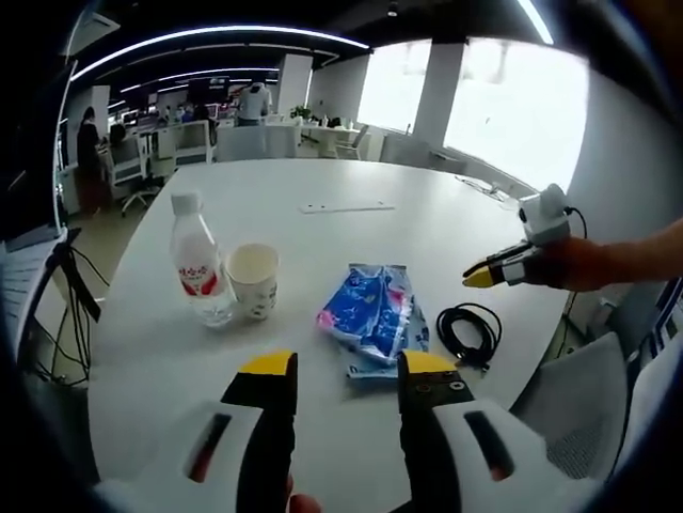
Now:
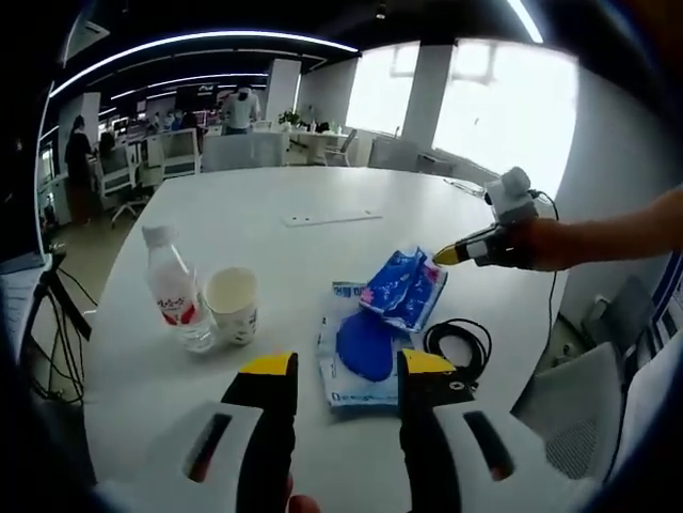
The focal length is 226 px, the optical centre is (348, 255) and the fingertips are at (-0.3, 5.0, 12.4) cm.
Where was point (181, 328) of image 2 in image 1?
[200, 300]
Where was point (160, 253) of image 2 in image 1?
[186, 222]
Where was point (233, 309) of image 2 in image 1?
[256, 280]
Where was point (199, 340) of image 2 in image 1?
[216, 314]
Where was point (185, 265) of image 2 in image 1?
[210, 235]
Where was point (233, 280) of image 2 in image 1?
[256, 251]
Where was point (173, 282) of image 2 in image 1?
[197, 252]
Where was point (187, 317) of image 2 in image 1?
[207, 288]
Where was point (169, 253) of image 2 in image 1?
[195, 222]
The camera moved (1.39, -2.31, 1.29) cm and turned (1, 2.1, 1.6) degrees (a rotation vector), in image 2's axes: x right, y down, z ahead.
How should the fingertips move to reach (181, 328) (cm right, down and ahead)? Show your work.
Match in image 1: (200, 300)
Lens distortion: too large to triangulate
Depth by eye ≈ 19.0 cm
Right of the camera ≈ -18.4 cm
Down from the camera ≈ 8.1 cm
From the fingertips = (right, down, depth) - fingertips = (-18.4, 8.1, 19.0) - (-0.3, 5.0, 12.4) = (-18.1, 3.1, 6.6) cm
If I closed now, would that point be between the fingertips? no
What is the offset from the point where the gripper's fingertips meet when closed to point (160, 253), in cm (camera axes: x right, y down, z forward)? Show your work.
Match in image 1: (186, 222)
Lens distortion: too large to triangulate
Depth by eye ≈ 15.3 cm
Right of the camera ≈ -17.1 cm
Down from the camera ≈ -0.1 cm
From the fingertips = (right, down, depth) - fingertips = (-17.1, -0.1, 15.3) - (-0.3, 5.0, 12.4) = (-16.8, -5.1, 2.9) cm
If I closed now, would that point be between the fingertips? no
